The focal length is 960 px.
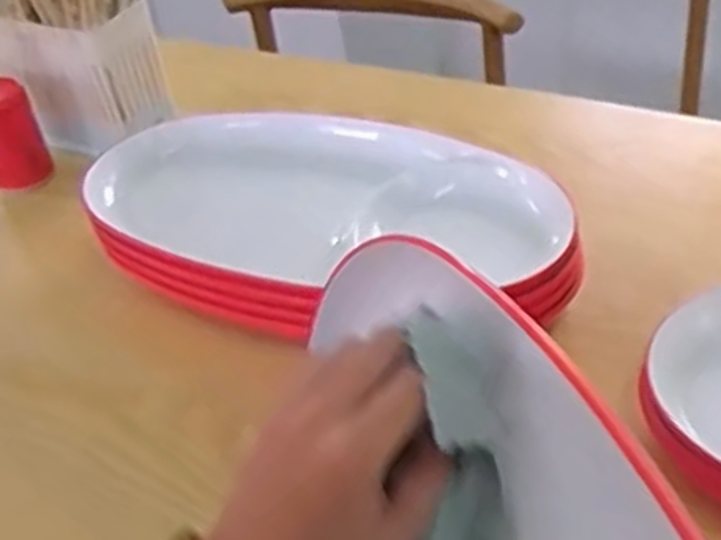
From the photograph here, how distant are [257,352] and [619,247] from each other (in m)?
0.263

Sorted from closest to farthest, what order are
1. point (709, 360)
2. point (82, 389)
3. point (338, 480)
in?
point (338, 480), point (709, 360), point (82, 389)

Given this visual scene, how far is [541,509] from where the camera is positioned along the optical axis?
40.0cm

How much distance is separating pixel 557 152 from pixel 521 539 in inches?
16.05

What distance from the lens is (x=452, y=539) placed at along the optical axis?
44.5 cm

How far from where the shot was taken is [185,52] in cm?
95.0

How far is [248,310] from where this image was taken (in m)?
0.614

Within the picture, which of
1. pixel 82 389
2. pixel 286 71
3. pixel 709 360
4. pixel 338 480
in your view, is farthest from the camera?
pixel 286 71

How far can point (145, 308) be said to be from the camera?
26.67 inches

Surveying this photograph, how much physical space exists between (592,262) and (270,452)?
1.079 ft

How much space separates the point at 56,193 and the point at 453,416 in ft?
1.606

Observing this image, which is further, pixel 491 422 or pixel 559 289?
pixel 559 289

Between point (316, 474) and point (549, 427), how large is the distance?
0.096 meters

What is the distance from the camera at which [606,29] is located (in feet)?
5.592

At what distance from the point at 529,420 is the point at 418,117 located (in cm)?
45.6

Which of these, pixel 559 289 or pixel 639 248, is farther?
pixel 639 248

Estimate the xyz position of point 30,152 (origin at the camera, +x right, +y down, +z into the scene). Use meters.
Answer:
(-0.260, -0.095, 0.793)

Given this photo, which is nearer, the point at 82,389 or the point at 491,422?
the point at 491,422

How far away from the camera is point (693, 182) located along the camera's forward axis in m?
0.717

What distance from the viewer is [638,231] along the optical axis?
0.688 m

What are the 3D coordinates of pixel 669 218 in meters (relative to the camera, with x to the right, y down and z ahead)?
(0.230, -0.038, 0.697)

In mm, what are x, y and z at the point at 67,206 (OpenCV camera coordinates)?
(-227, -51, 777)

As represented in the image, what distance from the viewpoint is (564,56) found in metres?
1.753
